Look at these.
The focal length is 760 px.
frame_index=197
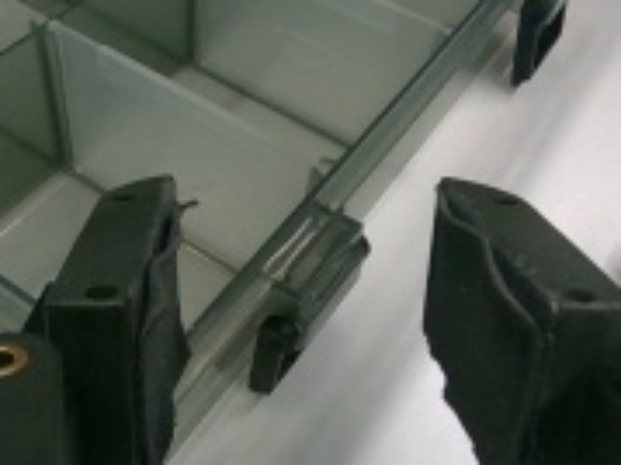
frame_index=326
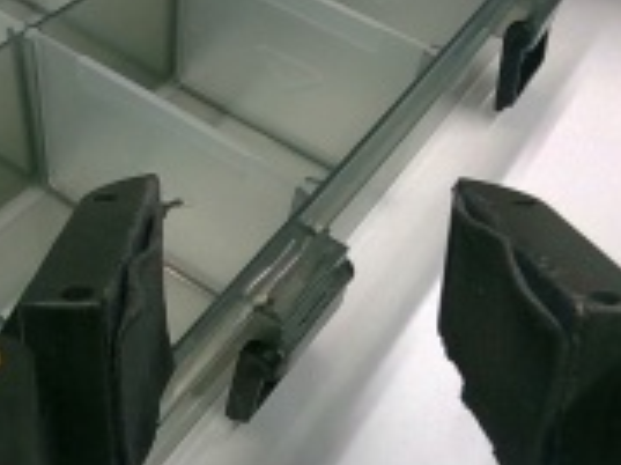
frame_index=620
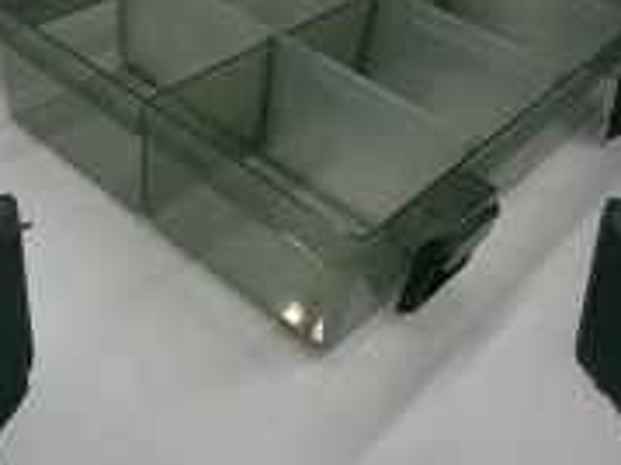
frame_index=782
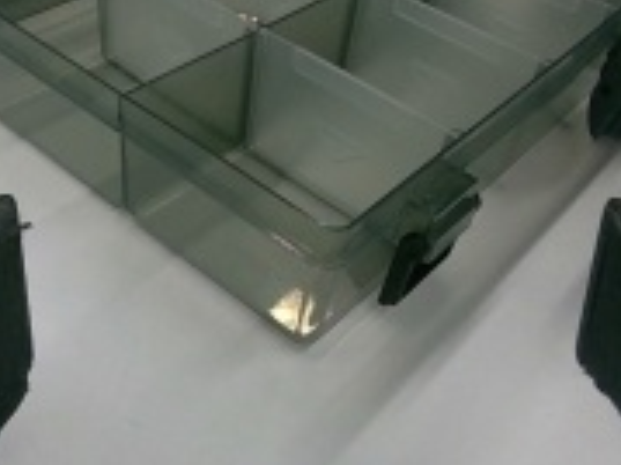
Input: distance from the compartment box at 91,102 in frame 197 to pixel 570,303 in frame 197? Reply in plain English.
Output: Around 11.4 cm, point to point.
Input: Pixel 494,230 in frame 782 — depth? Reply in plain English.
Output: Maybe 22.8 cm.
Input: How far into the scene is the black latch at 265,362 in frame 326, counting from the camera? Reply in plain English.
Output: Approximately 12.0 cm.
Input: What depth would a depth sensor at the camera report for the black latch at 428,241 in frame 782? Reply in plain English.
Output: About 17.8 cm.
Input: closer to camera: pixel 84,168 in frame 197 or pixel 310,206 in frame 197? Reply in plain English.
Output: Pretty sure it's pixel 310,206 in frame 197.
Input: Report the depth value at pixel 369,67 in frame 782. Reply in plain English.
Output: The depth is 24.8 cm.
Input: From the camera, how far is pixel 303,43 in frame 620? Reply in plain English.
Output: About 21.9 cm from the camera.
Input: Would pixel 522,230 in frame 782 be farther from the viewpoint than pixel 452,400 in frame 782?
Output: yes
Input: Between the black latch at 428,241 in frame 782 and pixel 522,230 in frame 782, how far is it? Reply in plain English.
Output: About 6.3 cm, straight-line.
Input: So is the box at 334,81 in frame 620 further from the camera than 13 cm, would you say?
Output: yes
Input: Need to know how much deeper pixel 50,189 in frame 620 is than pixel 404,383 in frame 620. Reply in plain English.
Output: Something like 2.8 cm.
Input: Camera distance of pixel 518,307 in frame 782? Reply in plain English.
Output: 20.7 cm or so.
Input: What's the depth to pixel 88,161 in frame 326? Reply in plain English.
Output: It's about 15.1 cm away.
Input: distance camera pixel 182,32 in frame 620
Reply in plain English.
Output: I'd say 23.1 cm.
